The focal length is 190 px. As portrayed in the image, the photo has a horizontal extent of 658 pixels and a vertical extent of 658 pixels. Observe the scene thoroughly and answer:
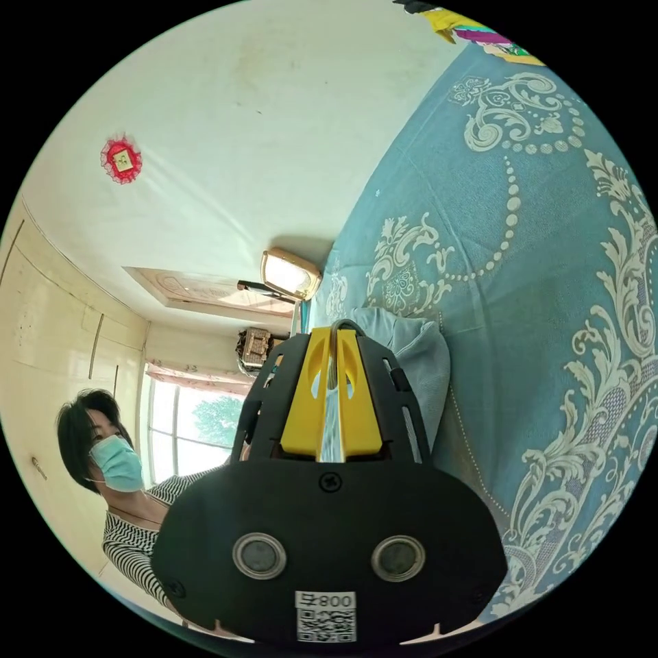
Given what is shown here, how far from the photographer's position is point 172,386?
2.846 m

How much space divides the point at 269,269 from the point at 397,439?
118.7 centimetres

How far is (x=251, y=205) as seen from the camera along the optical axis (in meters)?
0.683

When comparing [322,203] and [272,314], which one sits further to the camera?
[272,314]

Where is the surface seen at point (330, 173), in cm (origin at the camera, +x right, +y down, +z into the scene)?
(-0.3, -56.2, 53.4)

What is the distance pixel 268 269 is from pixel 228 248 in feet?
0.904

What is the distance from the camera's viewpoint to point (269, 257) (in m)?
0.963

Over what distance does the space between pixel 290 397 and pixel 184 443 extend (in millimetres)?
4301

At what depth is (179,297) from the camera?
193.3 cm

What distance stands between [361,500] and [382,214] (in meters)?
0.555

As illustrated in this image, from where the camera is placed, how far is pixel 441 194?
242mm

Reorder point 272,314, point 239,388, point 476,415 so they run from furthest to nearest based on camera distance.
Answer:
1. point 239,388
2. point 272,314
3. point 476,415

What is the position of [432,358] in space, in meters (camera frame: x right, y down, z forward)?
(0.135, 0.032, 0.234)

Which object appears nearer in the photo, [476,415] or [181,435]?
[476,415]

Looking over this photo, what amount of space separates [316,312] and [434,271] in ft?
2.674

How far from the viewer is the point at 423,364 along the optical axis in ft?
0.824

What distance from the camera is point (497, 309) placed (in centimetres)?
15.9

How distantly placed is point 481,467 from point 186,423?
13.748 ft

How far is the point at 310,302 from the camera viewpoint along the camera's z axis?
126.9cm

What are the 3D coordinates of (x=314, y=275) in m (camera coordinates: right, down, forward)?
(-0.092, -0.322, 1.024)

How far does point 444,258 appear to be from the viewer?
0.803ft

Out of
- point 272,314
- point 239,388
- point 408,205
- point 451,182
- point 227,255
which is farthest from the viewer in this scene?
point 239,388
